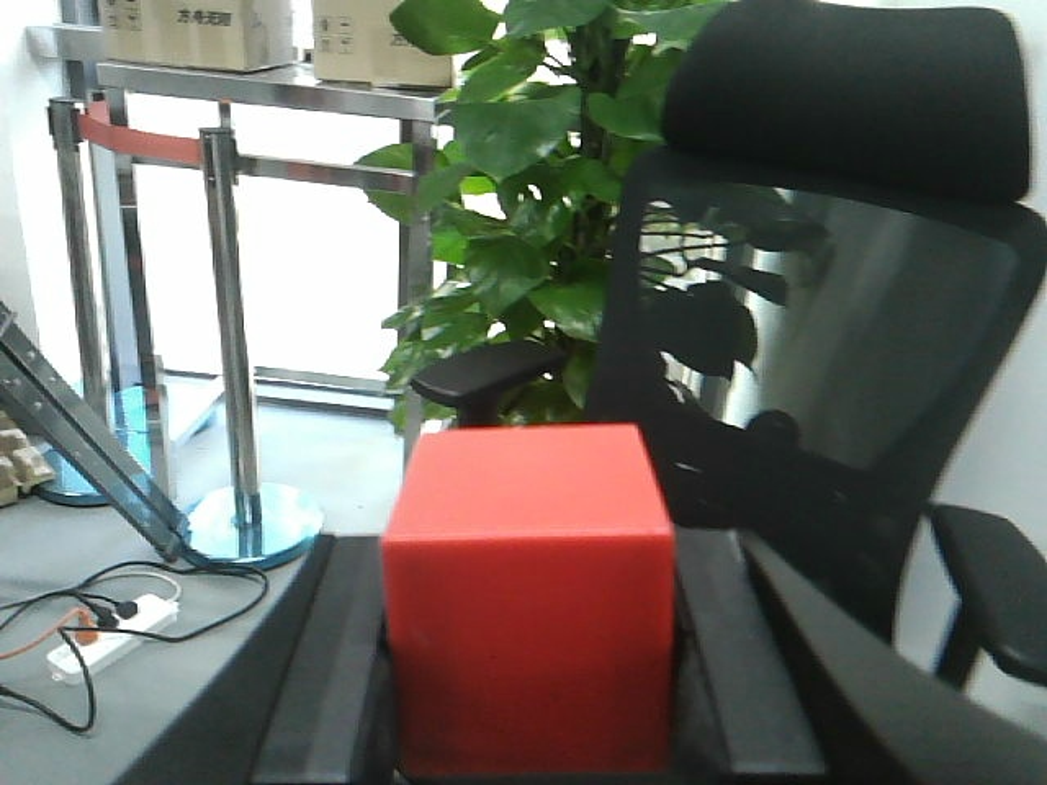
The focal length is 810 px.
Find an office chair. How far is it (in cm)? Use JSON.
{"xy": [853, 296], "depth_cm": 94.6}
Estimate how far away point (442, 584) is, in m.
0.099
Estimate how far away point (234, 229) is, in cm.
150.3
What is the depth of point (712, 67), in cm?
95.7
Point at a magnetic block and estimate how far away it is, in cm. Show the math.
Position in the image: (530, 597)
Opposite edges: (384, 602), (674, 597)
Size in pixels = √((674 − 384)² + (602 − 597)²) = 290 px
Physical size ≈ 3.6 cm
Depth = focal length × physical size ÷ size in pixels = 810 × 3.6 ÷ 290 = 10.1 cm
